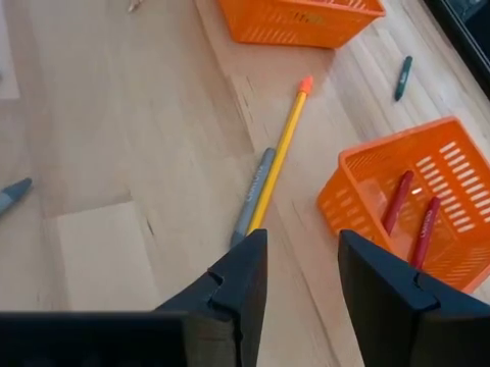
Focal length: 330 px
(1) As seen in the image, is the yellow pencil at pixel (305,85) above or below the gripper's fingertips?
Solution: In the image, the yellow pencil at pixel (305,85) is above the gripper's fingertips.
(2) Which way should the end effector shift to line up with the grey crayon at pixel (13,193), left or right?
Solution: Easy: left.
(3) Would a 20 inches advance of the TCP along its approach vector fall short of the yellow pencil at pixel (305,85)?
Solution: no
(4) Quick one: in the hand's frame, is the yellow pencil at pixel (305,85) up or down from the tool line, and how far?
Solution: It's 36 millimetres up in the gripper's frame.
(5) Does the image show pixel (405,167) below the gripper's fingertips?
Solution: No.
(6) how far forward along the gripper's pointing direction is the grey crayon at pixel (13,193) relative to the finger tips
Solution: 61 millimetres from the fingertips.
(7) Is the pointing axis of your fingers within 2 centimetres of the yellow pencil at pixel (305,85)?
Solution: no
